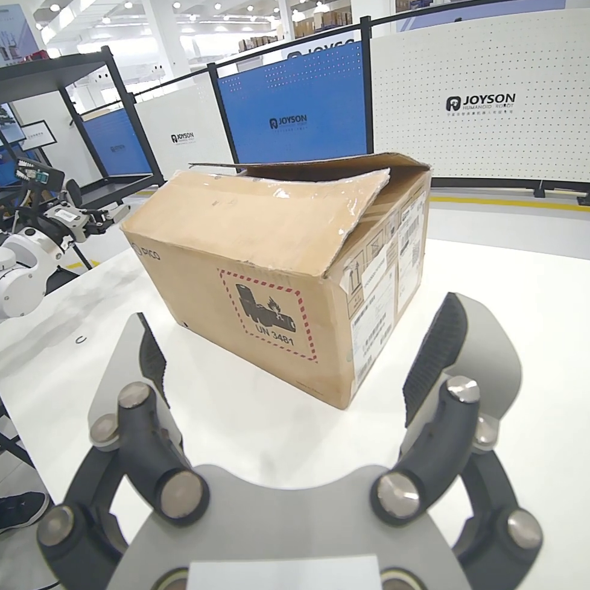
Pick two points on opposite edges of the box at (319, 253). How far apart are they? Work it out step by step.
Physical span ≈ 34.5 cm
Opposite edges: (173, 175), (408, 301)
Span in pixels = √((408 − 173)² + (301 − 175)²) = 267 px
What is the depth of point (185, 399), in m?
0.347
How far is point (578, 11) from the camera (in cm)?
136.1
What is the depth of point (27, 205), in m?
0.451
